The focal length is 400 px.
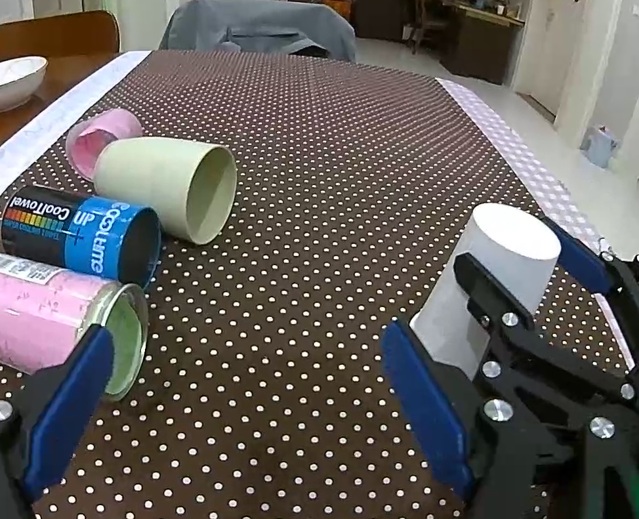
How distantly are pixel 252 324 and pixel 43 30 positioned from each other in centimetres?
103.0

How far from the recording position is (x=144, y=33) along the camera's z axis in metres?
1.961

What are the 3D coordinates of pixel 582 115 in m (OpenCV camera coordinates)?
(2.175, -1.051, 2.599)

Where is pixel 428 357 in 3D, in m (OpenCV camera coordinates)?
(0.029, 0.026, 0.101)

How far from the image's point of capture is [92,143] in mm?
336

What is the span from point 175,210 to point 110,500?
0.194 metres

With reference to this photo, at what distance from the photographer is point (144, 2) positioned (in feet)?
6.004

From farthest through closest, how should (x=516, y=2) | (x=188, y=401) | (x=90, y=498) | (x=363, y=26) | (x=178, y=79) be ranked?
(x=363, y=26) > (x=516, y=2) > (x=178, y=79) > (x=188, y=401) > (x=90, y=498)

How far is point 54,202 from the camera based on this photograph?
9.01 inches

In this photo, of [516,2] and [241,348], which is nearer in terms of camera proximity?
[241,348]

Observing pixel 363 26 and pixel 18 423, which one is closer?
pixel 18 423

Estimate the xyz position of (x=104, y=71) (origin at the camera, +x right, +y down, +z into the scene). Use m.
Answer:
(-0.382, -0.343, 0.601)

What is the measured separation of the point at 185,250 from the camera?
30.9cm

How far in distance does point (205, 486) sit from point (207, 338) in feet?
0.325

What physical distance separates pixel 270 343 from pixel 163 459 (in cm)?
10.2

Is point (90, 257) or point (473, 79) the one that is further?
point (473, 79)

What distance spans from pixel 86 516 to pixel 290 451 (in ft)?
0.378

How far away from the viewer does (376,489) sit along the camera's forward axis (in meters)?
0.196

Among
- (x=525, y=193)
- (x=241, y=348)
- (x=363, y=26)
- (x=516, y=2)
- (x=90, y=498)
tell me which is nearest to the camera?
(x=90, y=498)

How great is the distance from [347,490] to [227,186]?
252mm

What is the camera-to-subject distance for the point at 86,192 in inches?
13.47

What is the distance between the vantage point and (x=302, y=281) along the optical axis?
0.999ft

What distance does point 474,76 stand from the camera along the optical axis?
3551 millimetres
